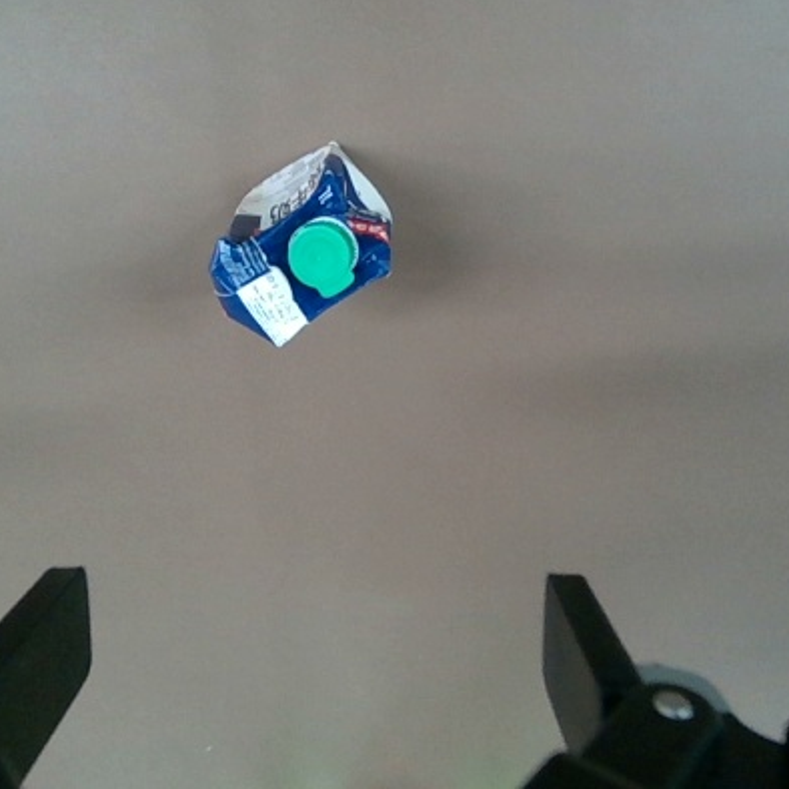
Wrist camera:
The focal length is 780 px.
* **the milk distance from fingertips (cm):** 23
